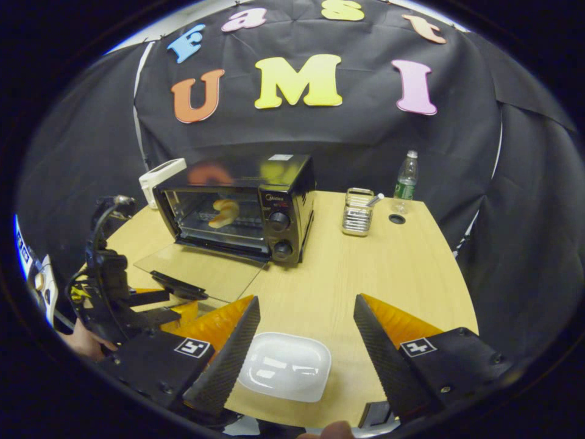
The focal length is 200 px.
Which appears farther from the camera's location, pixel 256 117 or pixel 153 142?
pixel 153 142

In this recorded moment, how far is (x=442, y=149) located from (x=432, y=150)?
56mm

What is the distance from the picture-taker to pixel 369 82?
527mm

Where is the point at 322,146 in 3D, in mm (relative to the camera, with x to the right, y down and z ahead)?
(113, -329, 715)

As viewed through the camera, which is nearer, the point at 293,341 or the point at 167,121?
the point at 293,341

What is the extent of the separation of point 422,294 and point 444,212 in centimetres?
67.1

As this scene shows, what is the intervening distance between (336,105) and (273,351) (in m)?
0.849

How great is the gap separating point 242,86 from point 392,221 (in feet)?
2.736

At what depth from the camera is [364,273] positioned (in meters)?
0.383

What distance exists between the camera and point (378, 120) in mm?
607

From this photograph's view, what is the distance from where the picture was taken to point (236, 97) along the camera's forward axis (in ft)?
2.147

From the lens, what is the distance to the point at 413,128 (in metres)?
0.582

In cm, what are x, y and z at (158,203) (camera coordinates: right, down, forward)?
(-32.6, -4.6, 39.3)

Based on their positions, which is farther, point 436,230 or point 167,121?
point 167,121

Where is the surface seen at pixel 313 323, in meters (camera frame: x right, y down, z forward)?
(0.034, 0.205, 0.295)

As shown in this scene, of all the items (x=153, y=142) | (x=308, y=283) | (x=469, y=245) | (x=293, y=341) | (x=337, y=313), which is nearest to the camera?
(x=293, y=341)

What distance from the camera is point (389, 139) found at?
2.089 ft

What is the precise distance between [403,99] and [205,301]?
3.122ft

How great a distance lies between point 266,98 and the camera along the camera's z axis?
64.9 centimetres

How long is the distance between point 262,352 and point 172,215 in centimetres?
40.6

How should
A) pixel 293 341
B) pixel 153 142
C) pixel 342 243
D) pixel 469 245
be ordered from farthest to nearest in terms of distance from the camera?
pixel 153 142 → pixel 469 245 → pixel 342 243 → pixel 293 341

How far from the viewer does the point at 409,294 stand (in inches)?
12.44

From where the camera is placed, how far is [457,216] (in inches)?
28.45
